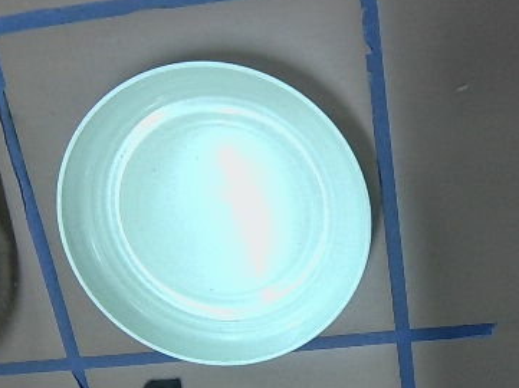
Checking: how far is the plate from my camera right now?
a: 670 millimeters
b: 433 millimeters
b
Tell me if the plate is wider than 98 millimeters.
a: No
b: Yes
b
